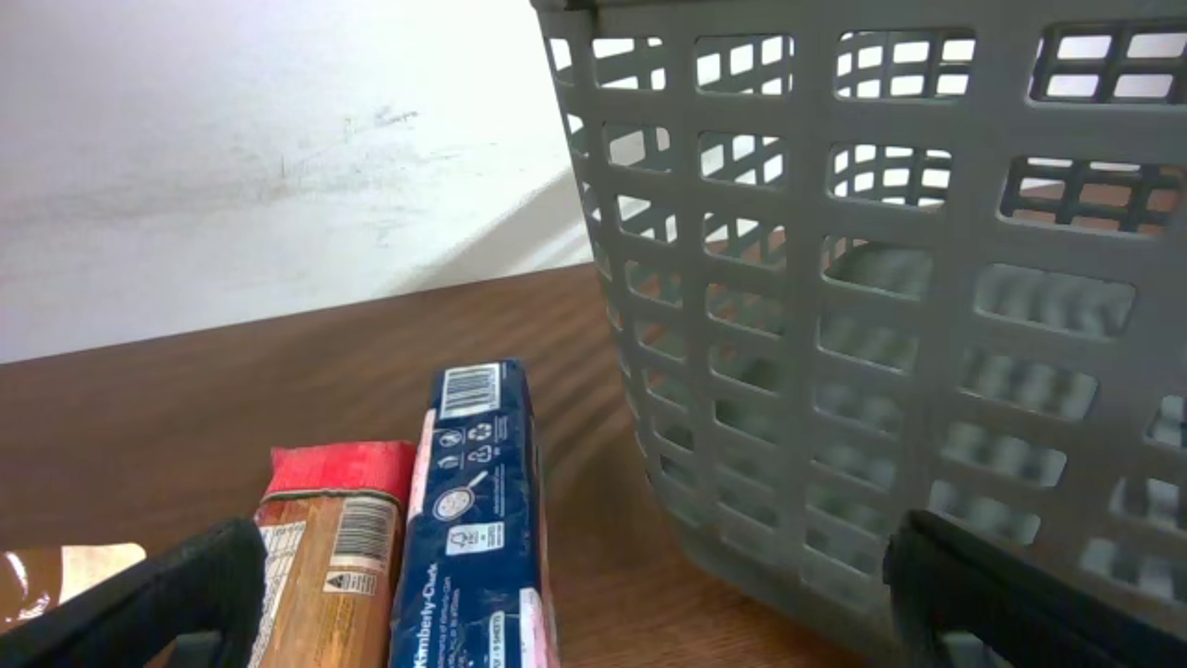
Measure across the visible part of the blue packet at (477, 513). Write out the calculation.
Actual size ≈ 5.5 cm
Endpoints: (408, 513), (542, 513)
Size in the image = 542 - 408 = 134 px
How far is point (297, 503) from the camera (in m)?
0.305
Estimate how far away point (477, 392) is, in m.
0.315
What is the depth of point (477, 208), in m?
0.578
